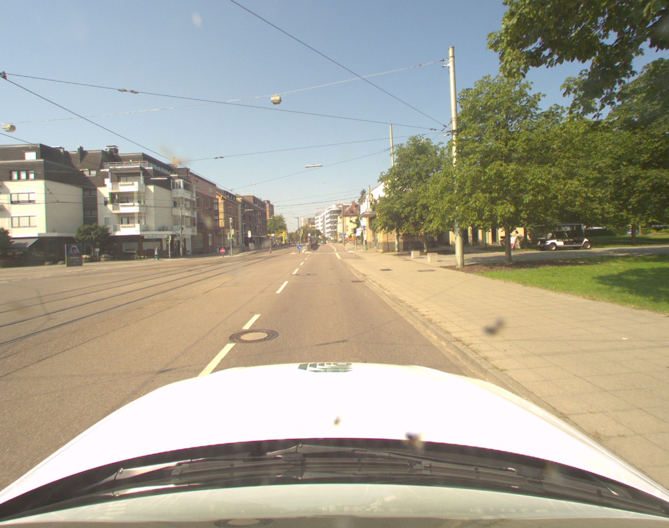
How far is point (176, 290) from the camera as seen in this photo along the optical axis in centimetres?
1200

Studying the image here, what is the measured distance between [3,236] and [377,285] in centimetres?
4359

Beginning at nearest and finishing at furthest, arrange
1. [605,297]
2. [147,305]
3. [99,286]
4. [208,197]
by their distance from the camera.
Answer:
[605,297]
[147,305]
[99,286]
[208,197]

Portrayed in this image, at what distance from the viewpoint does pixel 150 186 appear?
43.1 m

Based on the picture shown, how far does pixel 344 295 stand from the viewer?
962 cm

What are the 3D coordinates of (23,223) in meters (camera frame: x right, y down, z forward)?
(-36.95, -4.70, 37.16)

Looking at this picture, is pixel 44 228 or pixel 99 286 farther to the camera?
pixel 44 228

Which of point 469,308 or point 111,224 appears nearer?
point 469,308

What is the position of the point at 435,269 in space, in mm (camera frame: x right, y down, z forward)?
(4506, 200, 14992)

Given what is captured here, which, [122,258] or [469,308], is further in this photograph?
[122,258]

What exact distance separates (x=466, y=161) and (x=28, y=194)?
48.3 metres

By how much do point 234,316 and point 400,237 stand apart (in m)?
27.6

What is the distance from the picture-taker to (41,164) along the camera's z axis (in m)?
36.9

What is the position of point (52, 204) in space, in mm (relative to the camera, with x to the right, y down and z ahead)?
(-34656, -7183, 38337)

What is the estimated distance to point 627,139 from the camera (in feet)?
51.4

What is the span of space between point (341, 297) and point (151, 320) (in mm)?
4650

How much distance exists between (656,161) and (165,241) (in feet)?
165

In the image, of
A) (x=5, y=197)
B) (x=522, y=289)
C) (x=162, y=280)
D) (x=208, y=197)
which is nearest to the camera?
(x=522, y=289)

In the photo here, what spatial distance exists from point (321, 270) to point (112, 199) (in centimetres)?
3913

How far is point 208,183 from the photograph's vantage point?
6419cm

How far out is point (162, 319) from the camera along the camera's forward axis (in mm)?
7139

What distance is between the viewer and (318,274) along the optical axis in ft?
52.3

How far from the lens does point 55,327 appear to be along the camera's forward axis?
6822mm
